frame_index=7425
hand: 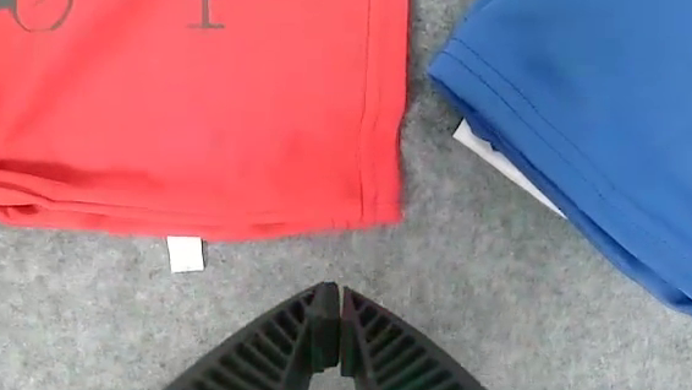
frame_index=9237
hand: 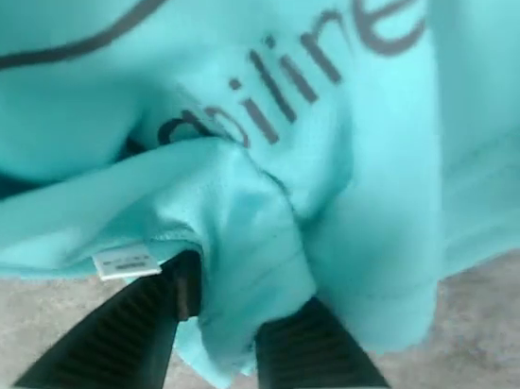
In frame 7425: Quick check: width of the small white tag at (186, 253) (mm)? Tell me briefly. Somewhere near 16 mm.
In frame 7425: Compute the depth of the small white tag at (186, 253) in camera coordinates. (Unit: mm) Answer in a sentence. It's about 244 mm away.
